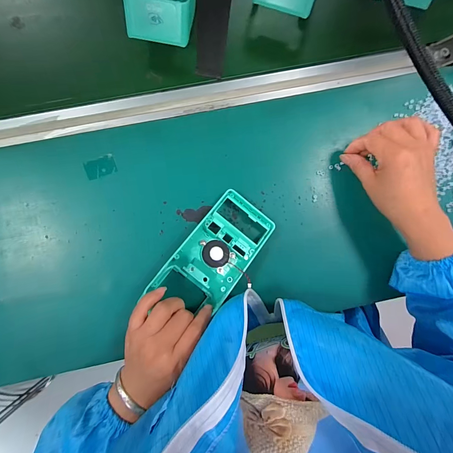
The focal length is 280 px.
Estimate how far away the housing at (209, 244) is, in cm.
35.1
